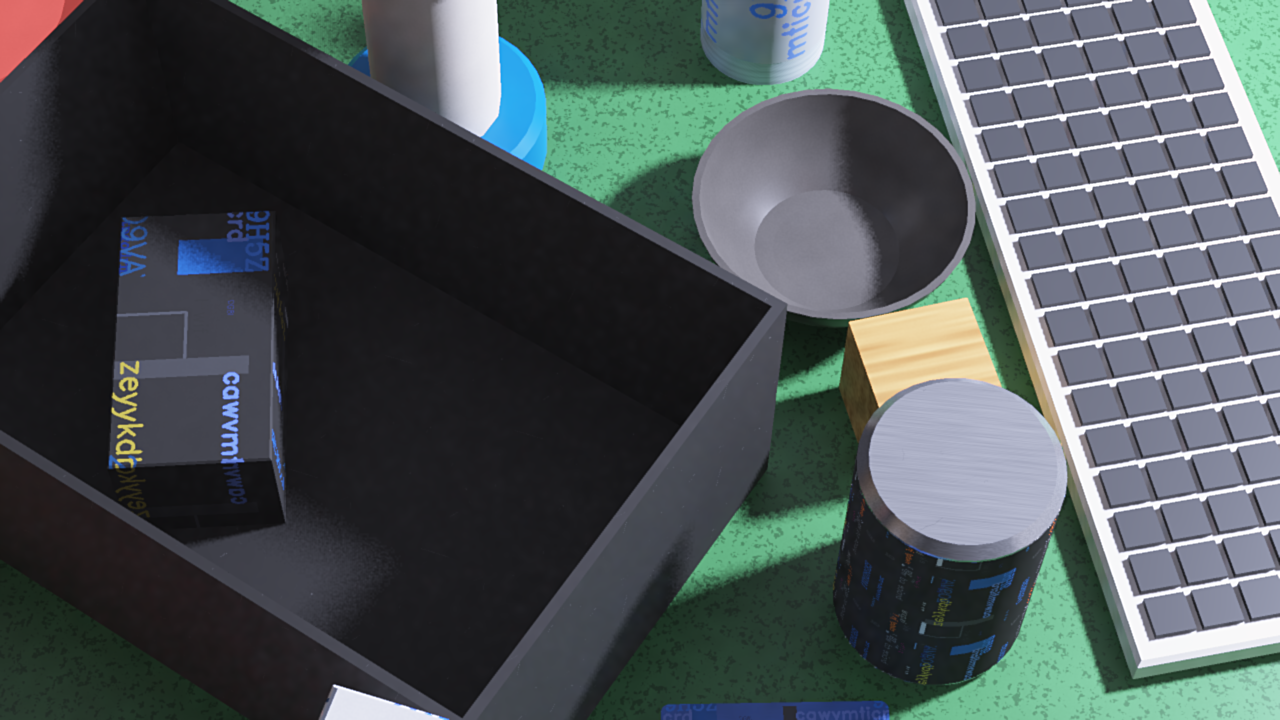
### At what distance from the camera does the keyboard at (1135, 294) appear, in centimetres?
About 102.0 centimetres.

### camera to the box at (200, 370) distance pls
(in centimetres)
About 94.6 centimetres.

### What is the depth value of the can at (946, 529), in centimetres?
About 85.1 centimetres.

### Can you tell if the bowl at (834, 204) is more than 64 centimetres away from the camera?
Yes.

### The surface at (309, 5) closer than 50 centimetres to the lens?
No.

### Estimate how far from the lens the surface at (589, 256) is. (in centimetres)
About 93.6 centimetres.

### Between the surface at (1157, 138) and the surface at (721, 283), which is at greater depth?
The surface at (1157, 138).

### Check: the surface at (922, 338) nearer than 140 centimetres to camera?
Yes.

